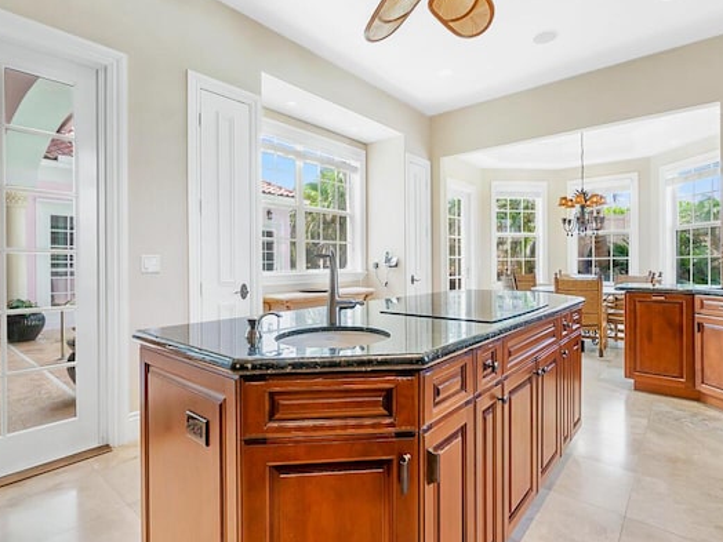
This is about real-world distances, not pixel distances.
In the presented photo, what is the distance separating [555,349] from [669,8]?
312 cm

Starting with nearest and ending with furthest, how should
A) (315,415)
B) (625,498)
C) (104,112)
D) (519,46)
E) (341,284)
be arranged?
1. (315,415)
2. (625,498)
3. (104,112)
4. (519,46)
5. (341,284)

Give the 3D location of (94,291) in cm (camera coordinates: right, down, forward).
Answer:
(-159, 12, 259)

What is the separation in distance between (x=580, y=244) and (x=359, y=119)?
4.63m

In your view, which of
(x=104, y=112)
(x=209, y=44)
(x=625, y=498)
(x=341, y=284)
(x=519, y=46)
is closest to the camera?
(x=625, y=498)

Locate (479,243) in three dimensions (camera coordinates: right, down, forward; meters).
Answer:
(2.08, -0.49, 7.33)

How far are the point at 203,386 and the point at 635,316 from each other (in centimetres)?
366

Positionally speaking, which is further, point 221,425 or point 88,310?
point 88,310

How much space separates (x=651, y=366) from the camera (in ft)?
11.4

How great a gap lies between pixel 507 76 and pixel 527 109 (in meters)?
0.50

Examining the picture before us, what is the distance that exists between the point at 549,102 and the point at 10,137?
4679 mm

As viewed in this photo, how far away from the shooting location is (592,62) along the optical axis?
13.5 ft

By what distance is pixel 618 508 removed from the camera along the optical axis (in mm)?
1914

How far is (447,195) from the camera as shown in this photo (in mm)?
6260

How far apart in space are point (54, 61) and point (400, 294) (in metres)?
3.85

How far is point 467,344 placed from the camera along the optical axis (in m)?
1.26

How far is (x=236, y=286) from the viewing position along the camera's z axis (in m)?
3.29

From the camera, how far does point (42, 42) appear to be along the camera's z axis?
2321 millimetres

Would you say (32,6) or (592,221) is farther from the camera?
(592,221)

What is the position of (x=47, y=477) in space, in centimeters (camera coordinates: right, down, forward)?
(-162, 107, 227)

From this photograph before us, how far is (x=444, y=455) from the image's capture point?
116 cm

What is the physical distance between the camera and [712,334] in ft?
10.2
